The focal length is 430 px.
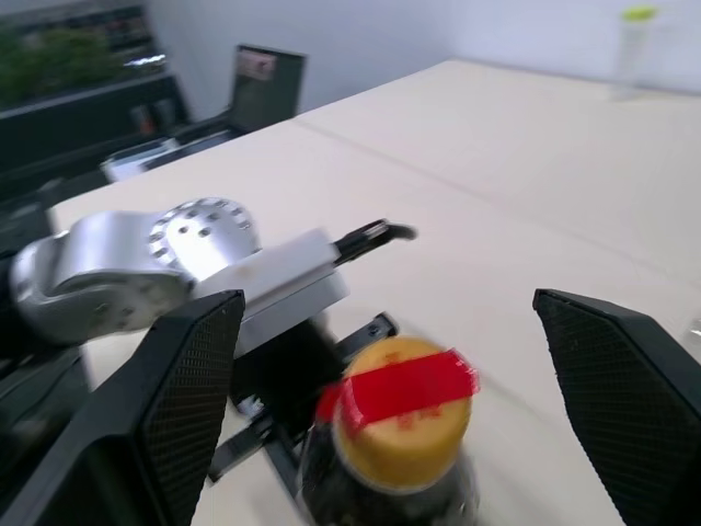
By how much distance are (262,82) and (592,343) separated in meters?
0.974

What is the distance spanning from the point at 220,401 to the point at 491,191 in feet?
1.378

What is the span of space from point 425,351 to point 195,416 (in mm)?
56

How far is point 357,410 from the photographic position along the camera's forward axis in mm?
98

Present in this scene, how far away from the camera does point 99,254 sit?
20.7 centimetres

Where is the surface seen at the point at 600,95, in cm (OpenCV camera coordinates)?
(36.2, -23.7, 60.9)

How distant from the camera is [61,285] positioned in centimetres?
20.3

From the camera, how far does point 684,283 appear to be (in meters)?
0.317

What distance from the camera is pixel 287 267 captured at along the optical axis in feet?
0.466

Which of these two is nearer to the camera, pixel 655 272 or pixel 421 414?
pixel 421 414

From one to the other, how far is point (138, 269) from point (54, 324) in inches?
2.17

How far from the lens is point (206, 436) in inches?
3.07

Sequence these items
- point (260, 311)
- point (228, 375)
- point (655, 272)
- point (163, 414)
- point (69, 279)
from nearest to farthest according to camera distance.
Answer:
point (163, 414) < point (228, 375) < point (260, 311) < point (69, 279) < point (655, 272)

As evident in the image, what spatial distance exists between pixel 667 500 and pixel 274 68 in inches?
38.23

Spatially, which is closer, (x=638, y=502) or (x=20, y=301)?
(x=638, y=502)

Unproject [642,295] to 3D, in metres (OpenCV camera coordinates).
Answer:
(0.216, 0.024, 0.312)

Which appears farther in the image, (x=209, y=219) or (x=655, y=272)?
(x=655, y=272)

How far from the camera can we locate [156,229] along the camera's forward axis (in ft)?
0.727

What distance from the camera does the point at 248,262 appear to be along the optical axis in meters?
0.160

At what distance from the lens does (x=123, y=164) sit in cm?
99.2

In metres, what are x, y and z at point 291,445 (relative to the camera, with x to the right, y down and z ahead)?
(-0.022, 0.074, 0.173)

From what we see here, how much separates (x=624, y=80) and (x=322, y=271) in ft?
2.120

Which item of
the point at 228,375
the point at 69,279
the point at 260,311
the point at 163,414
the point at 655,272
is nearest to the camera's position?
the point at 163,414
